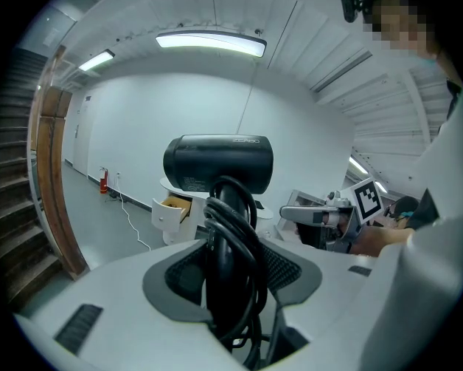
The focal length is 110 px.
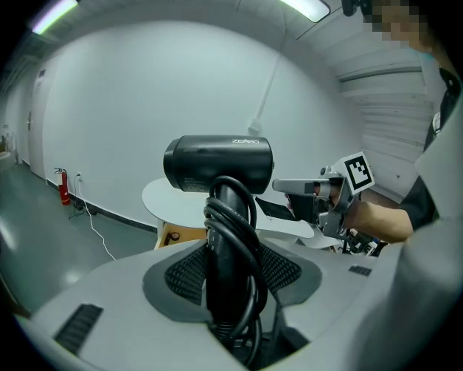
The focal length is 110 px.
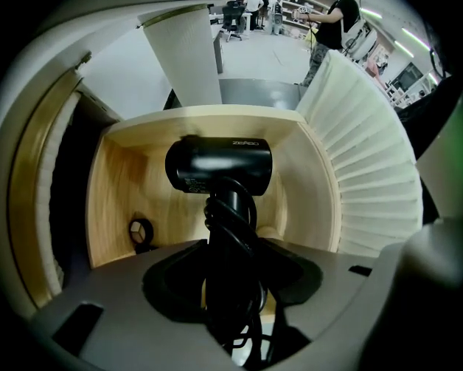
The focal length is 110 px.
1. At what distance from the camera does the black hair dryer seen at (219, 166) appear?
Approximately 0.105 m.
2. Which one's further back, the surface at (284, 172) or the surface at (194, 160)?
The surface at (284, 172).
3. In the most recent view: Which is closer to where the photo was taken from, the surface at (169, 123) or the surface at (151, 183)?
The surface at (169, 123).
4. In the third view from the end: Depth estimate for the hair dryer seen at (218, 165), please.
Approximately 0.117 m.
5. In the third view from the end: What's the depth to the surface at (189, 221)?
Approximately 1.073 m.
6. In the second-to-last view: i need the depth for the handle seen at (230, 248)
Approximately 0.095 m.
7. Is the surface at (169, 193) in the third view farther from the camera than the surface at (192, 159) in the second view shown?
Yes.
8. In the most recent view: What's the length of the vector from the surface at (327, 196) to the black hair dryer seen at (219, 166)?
Approximately 0.113 m.
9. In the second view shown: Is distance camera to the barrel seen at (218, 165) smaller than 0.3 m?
Yes.
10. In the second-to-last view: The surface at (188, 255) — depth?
Approximately 0.077 m.
